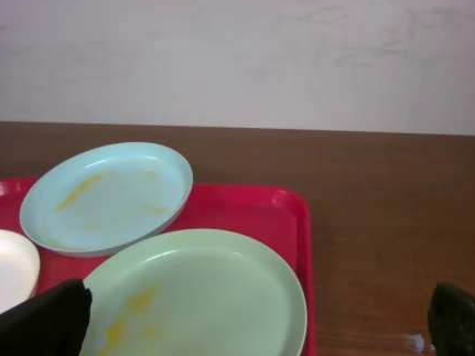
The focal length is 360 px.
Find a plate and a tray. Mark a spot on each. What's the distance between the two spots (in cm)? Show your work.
Plate: pixel (107, 200), depth ≈ 42.4 cm
Tray: pixel (261, 212), depth ≈ 41.3 cm
Offset across the image ≈ 18.3 cm
Depth offset = 42.4 − 41.3 = 1.1 cm
Distance = √(offset across the image² + depth offset²) = √(18.3² + 1.1²) = 18.3 cm
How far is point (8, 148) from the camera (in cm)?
57.6
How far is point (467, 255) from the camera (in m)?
0.35
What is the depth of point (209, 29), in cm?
56.5
